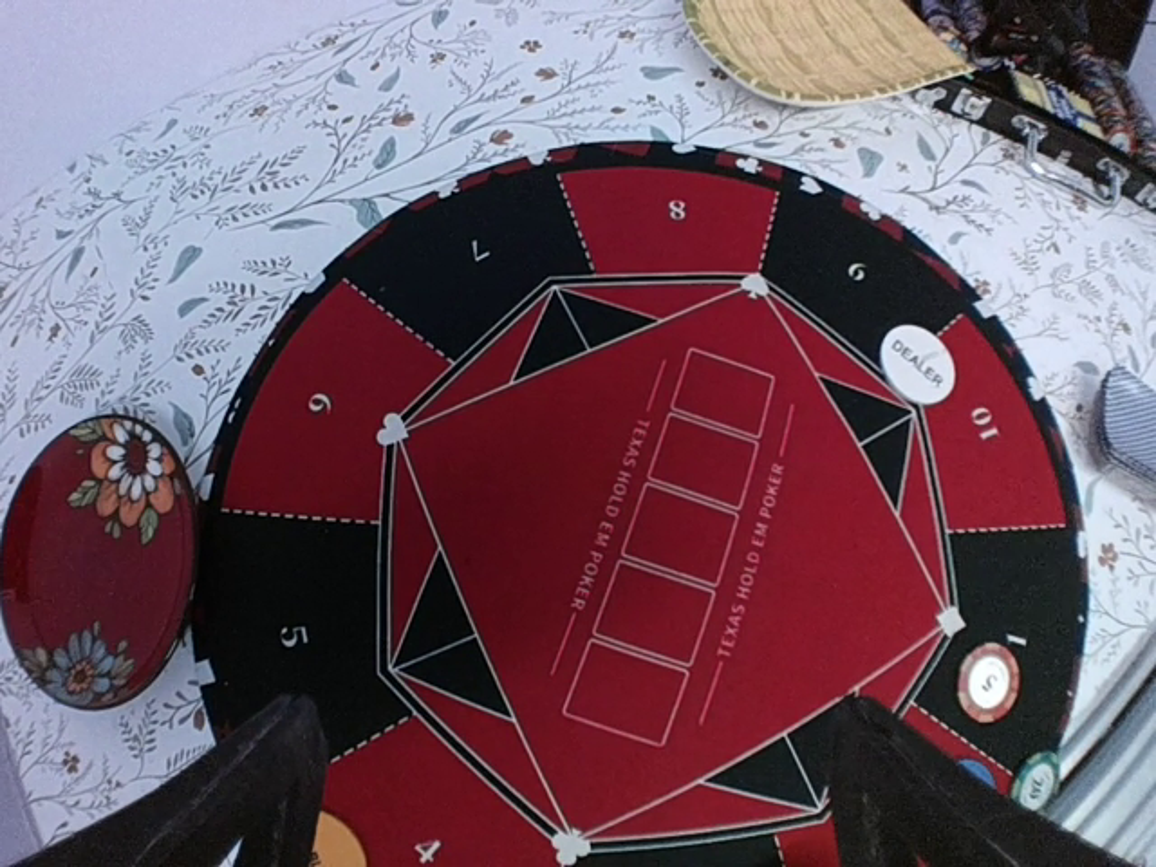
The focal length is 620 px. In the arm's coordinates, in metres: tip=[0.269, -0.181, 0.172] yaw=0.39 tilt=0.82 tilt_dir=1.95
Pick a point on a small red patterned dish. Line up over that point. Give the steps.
Small red patterned dish: at (98, 542)
Where the gripper would land: (571, 689)
Gap right in the picture ≈ -0.256 m
Gap up in the picture ≈ 0.051 m
Picture right, in the arm's axes = (cos(yaw), sin(yaw)) = (cos(0.39), sin(0.39)) = (0.925, 0.380)
Picture up, in the arm's axes = (-sin(yaw), cos(yaw)) = (-0.380, 0.925)
Move = gap right × picture right + gap up × picture up = -0.256 × (0.925, 0.380) + 0.051 × (-0.380, 0.925) = (-0.256, -0.050) m
New position = tip + move = (0.269, -0.181) + (-0.256, -0.050) = (0.013, -0.231) m
Length of the move = √((-0.256)² + (-0.050)²) = 0.261 m
Lined up before moving (within 0.02 m)? 0.261 ≥ 0.02, so no
